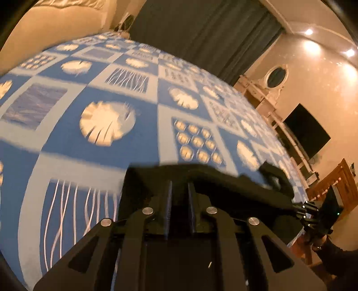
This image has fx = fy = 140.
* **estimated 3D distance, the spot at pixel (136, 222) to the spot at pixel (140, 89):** 16.6 inches
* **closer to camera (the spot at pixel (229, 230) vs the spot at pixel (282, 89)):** the spot at pixel (229, 230)
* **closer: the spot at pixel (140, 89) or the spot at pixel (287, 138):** the spot at pixel (140, 89)
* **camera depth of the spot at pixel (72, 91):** 10.0 inches
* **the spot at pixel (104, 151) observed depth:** 8.0 inches
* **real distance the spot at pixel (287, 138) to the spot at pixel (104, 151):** 83.7 inches
